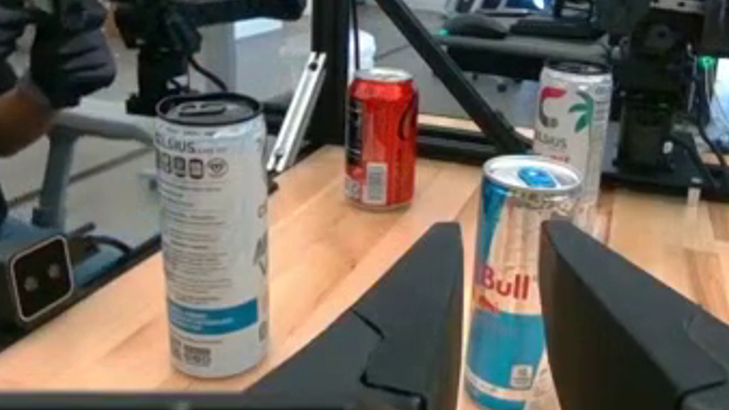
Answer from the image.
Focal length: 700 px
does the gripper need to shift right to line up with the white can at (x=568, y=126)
Yes.
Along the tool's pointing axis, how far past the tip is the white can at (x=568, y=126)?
Approx. 0.406 m.
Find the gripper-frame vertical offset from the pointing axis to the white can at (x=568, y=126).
0.131 m down.
